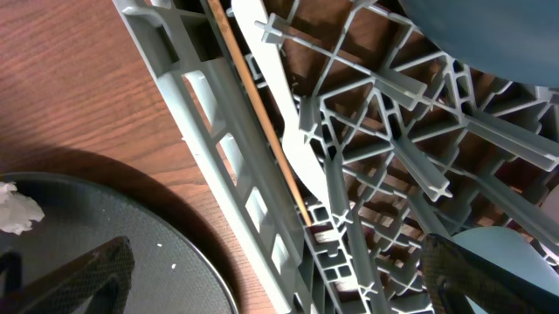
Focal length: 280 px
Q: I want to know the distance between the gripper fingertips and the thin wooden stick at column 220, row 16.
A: 16.9 cm.
